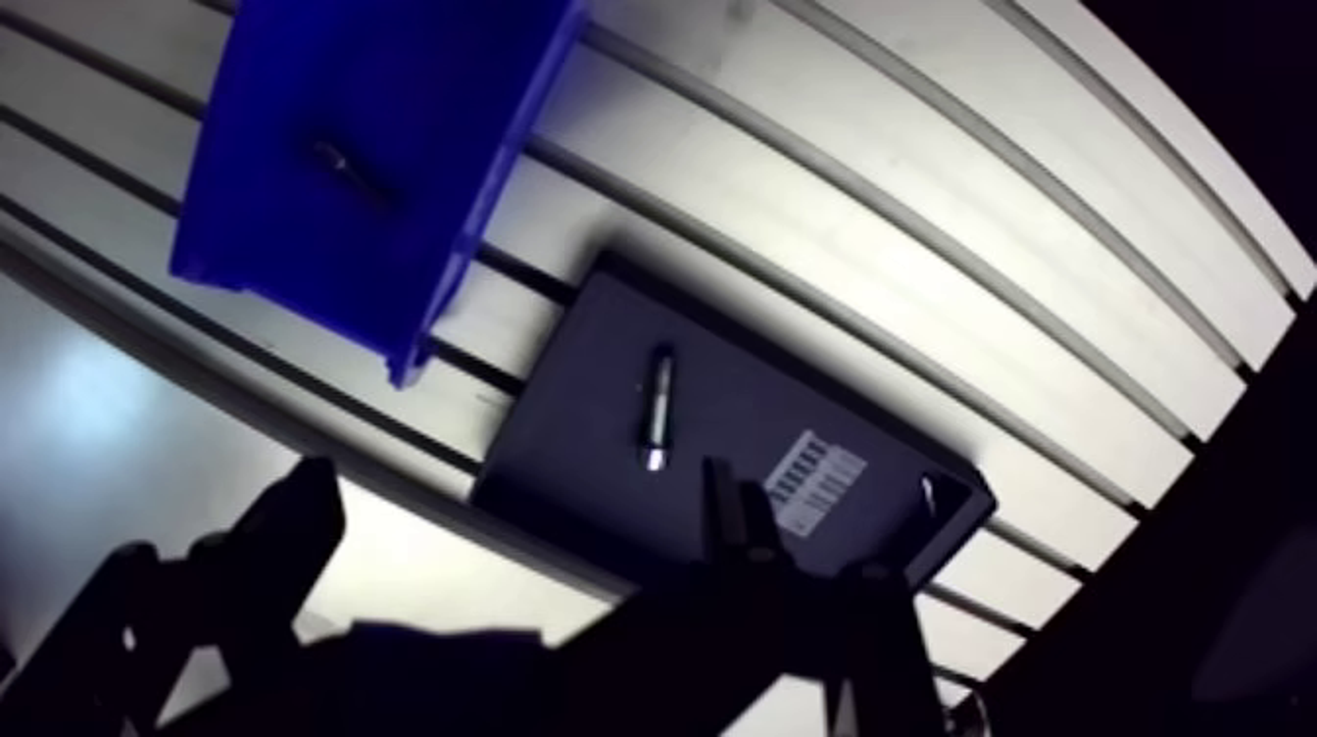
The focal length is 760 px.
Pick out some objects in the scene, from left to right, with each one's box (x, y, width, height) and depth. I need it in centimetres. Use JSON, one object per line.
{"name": "blue plastic bin", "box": [171, 0, 413, 386], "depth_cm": 28.2}
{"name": "black box", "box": [472, 253, 524, 335], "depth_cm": 34.0}

